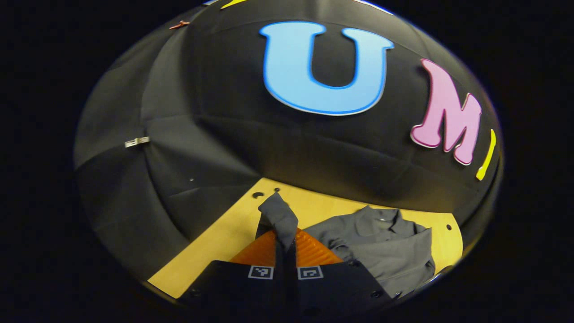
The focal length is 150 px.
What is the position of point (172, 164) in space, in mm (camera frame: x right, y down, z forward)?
(-461, -5, 451)

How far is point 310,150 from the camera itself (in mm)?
403

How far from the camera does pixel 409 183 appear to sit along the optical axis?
337 millimetres

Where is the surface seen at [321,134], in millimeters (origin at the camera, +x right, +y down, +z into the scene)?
(91, -91, 357)

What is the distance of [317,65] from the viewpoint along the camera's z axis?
0.797 ft

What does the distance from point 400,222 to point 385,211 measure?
0.281ft

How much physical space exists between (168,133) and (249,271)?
60.0cm

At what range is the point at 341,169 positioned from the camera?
0.409 metres

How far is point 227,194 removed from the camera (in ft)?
1.994

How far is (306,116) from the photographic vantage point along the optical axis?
0.339m

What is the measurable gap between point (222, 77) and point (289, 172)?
0.422 meters

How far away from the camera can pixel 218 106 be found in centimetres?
39.8

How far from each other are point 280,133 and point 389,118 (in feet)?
0.982

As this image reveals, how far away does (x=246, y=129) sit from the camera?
0.425 meters

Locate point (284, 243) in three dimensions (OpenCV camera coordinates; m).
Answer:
(-0.001, 0.075, 0.106)

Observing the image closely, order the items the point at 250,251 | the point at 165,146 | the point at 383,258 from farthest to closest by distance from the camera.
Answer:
the point at 165,146, the point at 383,258, the point at 250,251

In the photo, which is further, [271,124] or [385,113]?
[271,124]

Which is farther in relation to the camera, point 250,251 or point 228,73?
point 228,73

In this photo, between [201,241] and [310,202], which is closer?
[201,241]

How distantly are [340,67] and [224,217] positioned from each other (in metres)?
0.555

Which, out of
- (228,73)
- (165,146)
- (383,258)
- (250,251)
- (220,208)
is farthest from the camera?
(220,208)

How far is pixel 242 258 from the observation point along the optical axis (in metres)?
0.078

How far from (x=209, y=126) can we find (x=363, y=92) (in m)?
0.505
